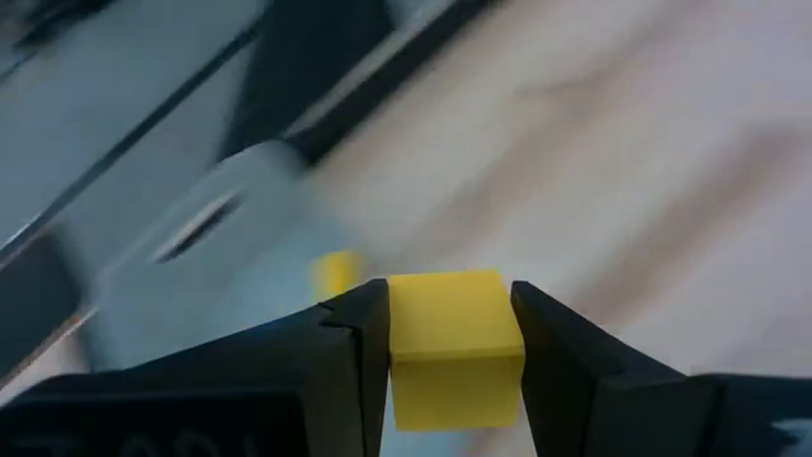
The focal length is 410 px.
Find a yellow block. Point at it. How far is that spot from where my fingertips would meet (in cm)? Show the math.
Where the fingertips would meet: pixel (448, 304), depth ≈ 11.0 cm
Yellow block: pixel (452, 342), depth ≈ 8.9 cm
Ahead = object depth - fingertip depth = 8.9 - 11.0 = -2.1 cm
Right of the fingertips ≈ -0.1 cm
Down from the fingertips ≈ 0.5 cm
Straight-line distance = √(ahead² + right² + down²) = √((-2.1)² + (-0.1)² + 0.5²) = 2.2 cm
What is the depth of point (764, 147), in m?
0.243
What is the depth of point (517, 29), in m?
0.312
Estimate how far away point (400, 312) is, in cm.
9.7
